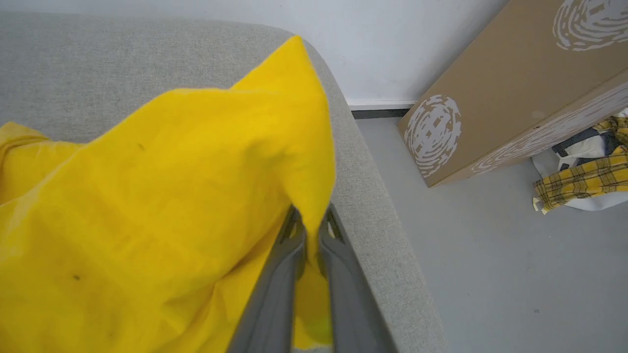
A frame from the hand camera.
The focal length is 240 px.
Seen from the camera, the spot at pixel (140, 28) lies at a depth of 0.25m.
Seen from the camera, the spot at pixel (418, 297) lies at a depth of 0.21m.
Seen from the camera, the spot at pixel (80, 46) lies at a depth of 0.22m.
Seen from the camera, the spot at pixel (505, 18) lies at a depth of 0.48m.
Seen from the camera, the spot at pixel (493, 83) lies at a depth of 0.53m.
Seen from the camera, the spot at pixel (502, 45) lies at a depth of 0.50m.
